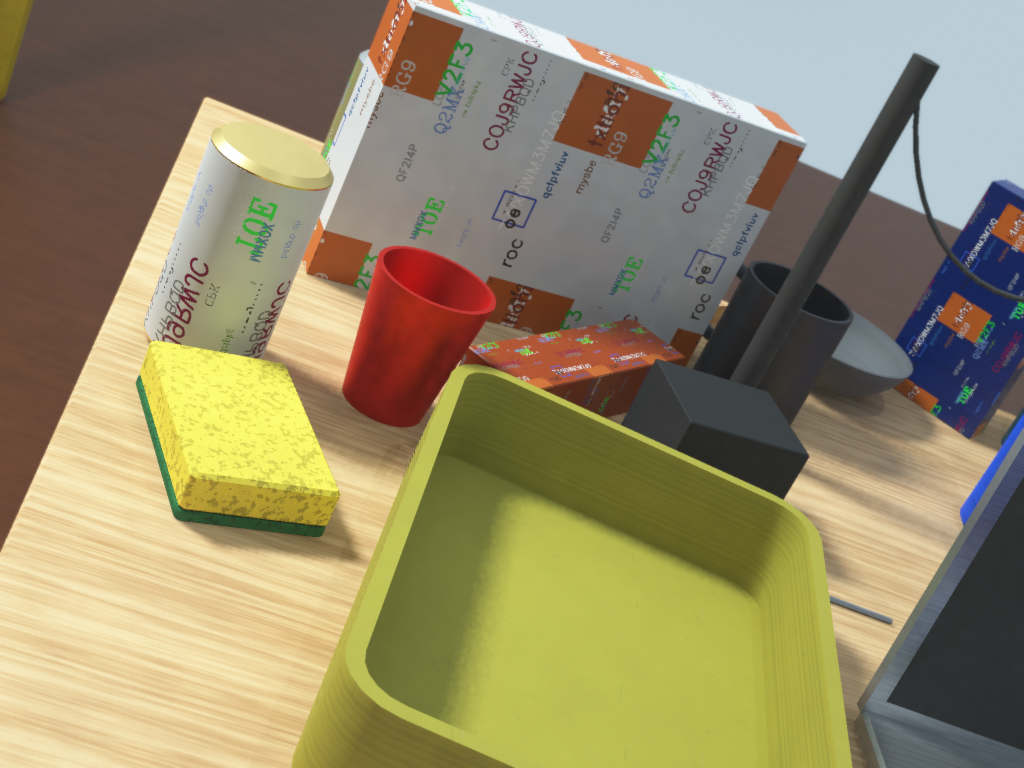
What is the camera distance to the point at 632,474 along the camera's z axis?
2.726 ft

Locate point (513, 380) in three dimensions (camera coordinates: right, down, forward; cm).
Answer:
(0.1, -0.2, 82.0)

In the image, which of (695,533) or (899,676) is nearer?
(899,676)

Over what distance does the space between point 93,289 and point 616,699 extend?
205.6 cm

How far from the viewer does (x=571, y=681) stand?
27.72 inches

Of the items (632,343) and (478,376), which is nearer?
(478,376)

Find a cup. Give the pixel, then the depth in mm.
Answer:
(413, 333), 810 mm

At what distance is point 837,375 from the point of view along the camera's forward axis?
1.136 m

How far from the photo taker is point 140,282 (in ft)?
2.839

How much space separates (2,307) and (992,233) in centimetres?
170.9

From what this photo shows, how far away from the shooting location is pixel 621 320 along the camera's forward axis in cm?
105.0

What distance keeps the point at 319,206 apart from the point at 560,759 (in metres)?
0.307

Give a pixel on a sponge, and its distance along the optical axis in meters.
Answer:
(234, 441), 0.712 meters

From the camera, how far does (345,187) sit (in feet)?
3.085

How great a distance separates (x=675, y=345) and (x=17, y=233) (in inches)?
73.48

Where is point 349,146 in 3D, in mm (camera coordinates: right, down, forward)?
(-101, -147, 944)

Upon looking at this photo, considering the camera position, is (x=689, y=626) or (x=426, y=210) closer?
(x=689, y=626)

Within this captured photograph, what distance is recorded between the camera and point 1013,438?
103.2 centimetres

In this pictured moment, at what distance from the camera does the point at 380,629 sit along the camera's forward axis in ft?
2.221
